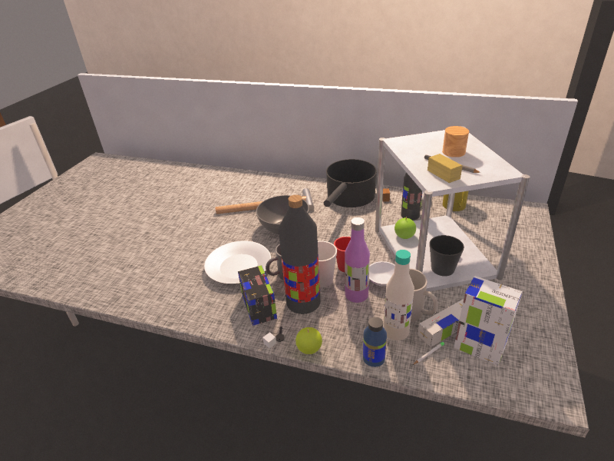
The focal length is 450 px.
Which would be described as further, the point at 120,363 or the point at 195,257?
the point at 120,363

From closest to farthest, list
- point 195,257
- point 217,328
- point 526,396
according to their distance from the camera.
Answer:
point 526,396 < point 217,328 < point 195,257

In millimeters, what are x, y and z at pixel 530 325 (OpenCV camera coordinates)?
(524, 222, 1050)

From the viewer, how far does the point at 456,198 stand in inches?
56.00

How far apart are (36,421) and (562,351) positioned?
6.121ft

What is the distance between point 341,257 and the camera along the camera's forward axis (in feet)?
3.940

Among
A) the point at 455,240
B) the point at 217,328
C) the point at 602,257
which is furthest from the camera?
the point at 602,257

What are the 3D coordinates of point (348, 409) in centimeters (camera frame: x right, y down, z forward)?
(15.9, 69.2, 173.2)

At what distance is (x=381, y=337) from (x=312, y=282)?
22.0 cm

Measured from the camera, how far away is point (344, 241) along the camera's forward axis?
4.064 feet

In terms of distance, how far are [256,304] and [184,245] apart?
16.87 inches

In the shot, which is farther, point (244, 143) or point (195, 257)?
point (244, 143)

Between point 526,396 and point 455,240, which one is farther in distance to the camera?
point 455,240

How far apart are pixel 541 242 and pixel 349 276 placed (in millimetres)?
612

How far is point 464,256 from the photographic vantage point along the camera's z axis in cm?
124.5

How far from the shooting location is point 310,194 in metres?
1.543

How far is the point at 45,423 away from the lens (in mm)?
1753

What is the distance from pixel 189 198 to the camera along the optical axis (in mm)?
1605

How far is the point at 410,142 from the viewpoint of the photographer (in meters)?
1.183

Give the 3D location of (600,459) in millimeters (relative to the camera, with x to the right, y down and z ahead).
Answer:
(1003, 780, 1532)

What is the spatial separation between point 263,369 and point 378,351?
1.067 meters

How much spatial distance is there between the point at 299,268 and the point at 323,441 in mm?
914

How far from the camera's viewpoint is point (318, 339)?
994 millimetres
